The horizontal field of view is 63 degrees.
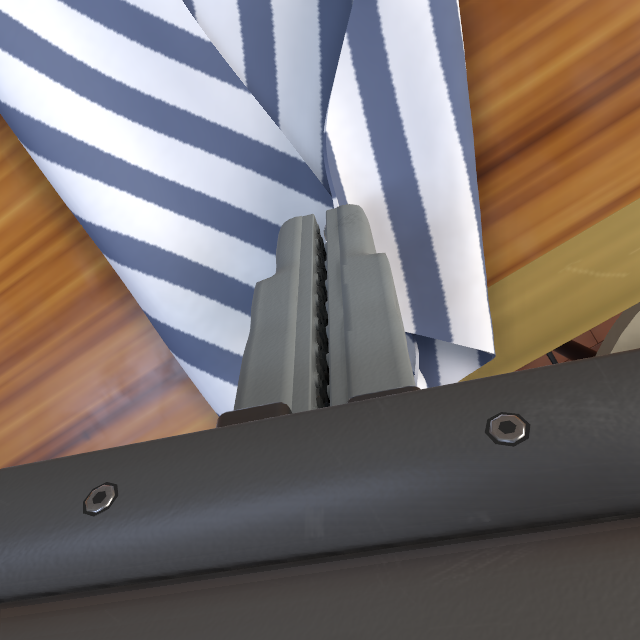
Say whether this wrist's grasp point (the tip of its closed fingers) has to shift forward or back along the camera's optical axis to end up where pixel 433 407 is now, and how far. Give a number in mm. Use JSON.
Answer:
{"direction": "back", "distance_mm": 87}

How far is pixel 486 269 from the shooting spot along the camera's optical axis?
17.7 cm

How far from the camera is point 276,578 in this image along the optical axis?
5.2cm

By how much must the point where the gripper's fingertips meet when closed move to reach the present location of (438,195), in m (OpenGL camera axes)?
(0.033, 0.015, -0.009)

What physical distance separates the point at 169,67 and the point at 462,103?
3.87 inches

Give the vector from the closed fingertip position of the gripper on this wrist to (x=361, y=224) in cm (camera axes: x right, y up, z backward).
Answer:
(0.8, 0.2, 1.8)

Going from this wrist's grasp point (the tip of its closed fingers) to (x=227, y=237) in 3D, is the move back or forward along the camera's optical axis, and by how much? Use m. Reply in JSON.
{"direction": "forward", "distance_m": 0.034}

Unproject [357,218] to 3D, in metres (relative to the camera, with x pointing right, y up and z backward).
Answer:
(0.010, 0.026, -0.135)

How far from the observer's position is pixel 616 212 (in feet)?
0.556

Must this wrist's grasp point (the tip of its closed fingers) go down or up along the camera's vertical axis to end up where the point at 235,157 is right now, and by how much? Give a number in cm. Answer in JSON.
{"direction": "up", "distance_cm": 3.3}

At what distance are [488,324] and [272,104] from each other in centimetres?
10.2

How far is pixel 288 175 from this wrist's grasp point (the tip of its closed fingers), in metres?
0.039

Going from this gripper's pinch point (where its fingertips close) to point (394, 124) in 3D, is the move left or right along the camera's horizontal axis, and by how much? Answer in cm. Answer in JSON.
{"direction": "right", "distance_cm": 2.0}

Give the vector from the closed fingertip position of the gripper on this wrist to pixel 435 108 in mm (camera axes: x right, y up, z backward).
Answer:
(32, 40, -4)

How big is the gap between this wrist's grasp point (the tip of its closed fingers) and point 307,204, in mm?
33

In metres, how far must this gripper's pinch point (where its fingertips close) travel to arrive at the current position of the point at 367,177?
0.027

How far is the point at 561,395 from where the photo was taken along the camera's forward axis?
6.0 centimetres

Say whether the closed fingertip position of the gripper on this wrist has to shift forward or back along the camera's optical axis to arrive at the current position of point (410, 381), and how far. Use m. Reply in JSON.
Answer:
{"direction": "back", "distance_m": 0.065}

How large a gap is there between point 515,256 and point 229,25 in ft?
0.402

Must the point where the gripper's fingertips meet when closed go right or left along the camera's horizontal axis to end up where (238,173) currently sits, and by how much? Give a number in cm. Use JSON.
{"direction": "left", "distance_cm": 3.1}
